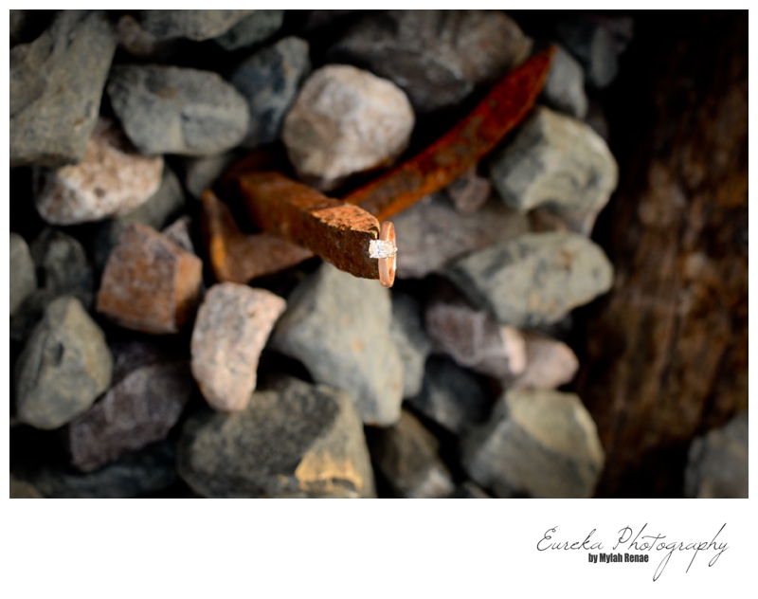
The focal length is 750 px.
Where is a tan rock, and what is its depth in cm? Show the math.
Pixel: (99, 181)
Edge pixels: (38, 210), (160, 156)
Apparent size = sqrt((160 - 38)^2 + (210 - 156)^2) = 133 px
Real size ≈ 5.2 cm
Depth = focal length * real size / apparent size = 750 * 5.2 / 133 = 29.3 cm
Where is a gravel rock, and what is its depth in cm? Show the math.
Pixel: (435, 51)
Edge pixels: (331, 51), (528, 51)
Apparent size = 528 - 331 = 197 px
Real size ≈ 8.3 cm
Depth = focal length * real size / apparent size = 750 * 8.3 / 197 = 31.6 cm
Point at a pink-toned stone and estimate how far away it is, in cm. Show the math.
Pixel: (132, 407)
Edge pixels: (76, 465), (176, 359)
Apparent size = sqrt((176 - 76)^2 + (465 - 359)^2) = 146 px
Real size ≈ 5.9 cm
Depth = focal length * real size / apparent size = 750 * 5.9 / 146 = 30.3 cm
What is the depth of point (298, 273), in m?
0.33
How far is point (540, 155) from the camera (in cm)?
31.7
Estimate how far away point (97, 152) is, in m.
0.29
